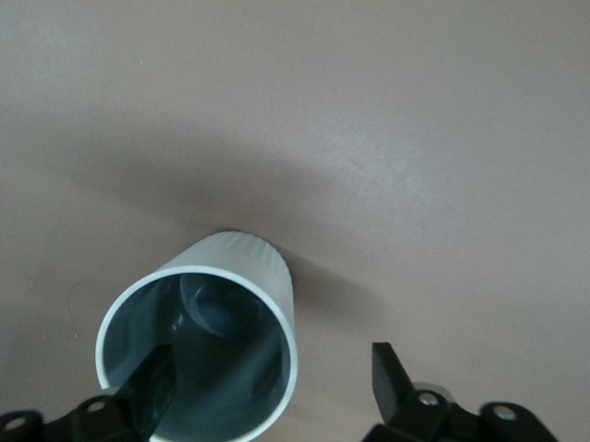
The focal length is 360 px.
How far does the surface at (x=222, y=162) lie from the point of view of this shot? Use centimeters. 22.1
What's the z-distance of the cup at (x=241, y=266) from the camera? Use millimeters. 152
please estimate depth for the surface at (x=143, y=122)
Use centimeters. 21.8
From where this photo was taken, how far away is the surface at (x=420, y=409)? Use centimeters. 10.0
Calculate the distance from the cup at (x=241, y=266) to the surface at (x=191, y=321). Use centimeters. 8.9
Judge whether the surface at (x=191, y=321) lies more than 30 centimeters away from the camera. no
